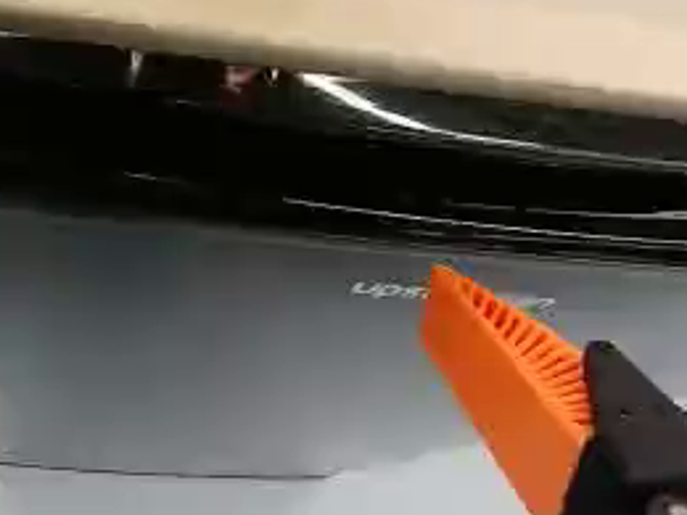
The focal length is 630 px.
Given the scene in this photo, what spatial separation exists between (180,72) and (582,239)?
0.128 metres

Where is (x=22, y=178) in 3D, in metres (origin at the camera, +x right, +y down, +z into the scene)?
(-0.081, -0.018, 0.148)

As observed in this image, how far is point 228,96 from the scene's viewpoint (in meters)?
0.164

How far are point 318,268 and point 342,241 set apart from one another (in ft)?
0.064

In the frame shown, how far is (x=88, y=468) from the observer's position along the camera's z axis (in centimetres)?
77.1

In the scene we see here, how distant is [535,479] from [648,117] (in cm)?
12.0

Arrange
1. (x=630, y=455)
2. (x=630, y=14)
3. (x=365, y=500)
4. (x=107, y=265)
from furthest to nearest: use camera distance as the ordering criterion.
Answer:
(x=365, y=500) > (x=630, y=14) > (x=107, y=265) > (x=630, y=455)

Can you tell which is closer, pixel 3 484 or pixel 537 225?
pixel 537 225

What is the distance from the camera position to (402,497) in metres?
0.988

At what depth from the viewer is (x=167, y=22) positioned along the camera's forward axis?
6.23 inches

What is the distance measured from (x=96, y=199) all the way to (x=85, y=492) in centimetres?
75.9

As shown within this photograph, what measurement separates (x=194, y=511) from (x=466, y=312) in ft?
2.563

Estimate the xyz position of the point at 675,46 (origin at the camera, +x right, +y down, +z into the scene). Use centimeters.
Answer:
(10.4, -6.9, 22.6)

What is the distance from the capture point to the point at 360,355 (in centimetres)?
30.5

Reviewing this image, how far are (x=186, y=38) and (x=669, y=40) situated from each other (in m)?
0.159

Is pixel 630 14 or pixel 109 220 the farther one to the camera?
pixel 630 14

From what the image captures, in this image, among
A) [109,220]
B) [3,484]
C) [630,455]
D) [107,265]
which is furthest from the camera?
[3,484]

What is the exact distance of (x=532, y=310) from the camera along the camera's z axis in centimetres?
25.9

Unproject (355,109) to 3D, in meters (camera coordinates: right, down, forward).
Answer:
(0.003, -0.040, 0.177)

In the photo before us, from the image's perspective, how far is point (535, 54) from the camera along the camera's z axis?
20.1 cm

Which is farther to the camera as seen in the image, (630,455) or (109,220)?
(109,220)

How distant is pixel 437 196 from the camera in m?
0.190

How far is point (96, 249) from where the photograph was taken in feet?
0.592
